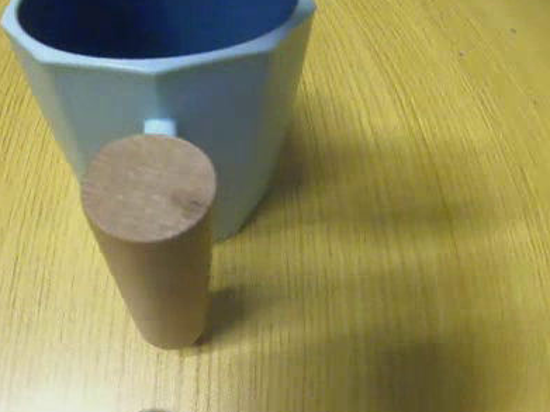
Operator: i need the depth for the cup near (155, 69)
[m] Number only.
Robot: 0.08
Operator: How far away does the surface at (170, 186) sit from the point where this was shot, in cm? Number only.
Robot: 7
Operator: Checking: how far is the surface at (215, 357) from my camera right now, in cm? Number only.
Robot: 15
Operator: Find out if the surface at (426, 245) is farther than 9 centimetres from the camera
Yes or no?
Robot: yes
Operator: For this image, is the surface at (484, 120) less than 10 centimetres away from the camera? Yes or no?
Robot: no
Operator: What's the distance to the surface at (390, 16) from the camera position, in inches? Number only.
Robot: 11
